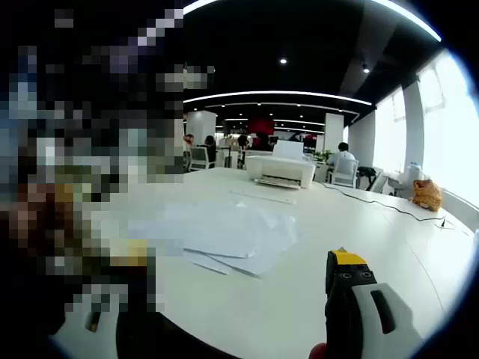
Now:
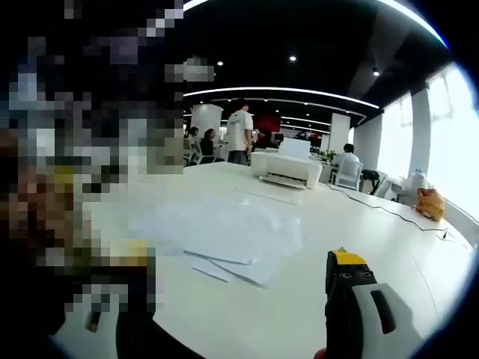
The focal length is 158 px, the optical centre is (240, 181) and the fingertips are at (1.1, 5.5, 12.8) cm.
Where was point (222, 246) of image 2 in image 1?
[220, 244]
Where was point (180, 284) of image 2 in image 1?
[182, 278]
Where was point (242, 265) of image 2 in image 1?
[240, 258]
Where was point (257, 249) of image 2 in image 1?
[254, 245]
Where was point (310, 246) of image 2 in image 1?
[304, 242]
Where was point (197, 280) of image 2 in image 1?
[197, 275]
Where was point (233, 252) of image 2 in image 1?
[230, 248]
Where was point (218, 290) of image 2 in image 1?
[217, 283]
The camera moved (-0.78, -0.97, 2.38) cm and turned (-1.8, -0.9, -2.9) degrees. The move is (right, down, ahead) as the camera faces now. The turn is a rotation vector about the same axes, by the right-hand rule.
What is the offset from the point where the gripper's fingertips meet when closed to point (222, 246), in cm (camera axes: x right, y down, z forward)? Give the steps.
In image 1: (220, 244)
Lens distortion: small
With the camera's turn undone = (220, 244) rotated by (1.8, 0.9, 2.9) degrees = (220, 237)
Disparity in y = 237 - 246 = -9 px, too small to triangulate
Depth ~ 30.0 cm
Right of the camera ~ -3.6 cm
Down from the camera ~ 13.3 cm
From the fingertips = (right, down, depth) - fingertips = (-3.6, 13.3, 30.0) - (1.1, 5.5, 12.8) = (-4.7, 7.8, 17.2) cm
Between the fingers? no
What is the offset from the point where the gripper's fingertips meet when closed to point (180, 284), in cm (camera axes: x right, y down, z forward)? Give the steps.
In image 1: (182, 278)
Lens distortion: too large to triangulate
Depth ~ 19.1 cm
Right of the camera ~ -9.1 cm
Down from the camera ~ 15.8 cm
From the fingertips = (right, down, depth) - fingertips = (-9.1, 15.8, 19.1) - (1.1, 5.5, 12.8) = (-10.2, 10.3, 6.3) cm
Between the fingers? no
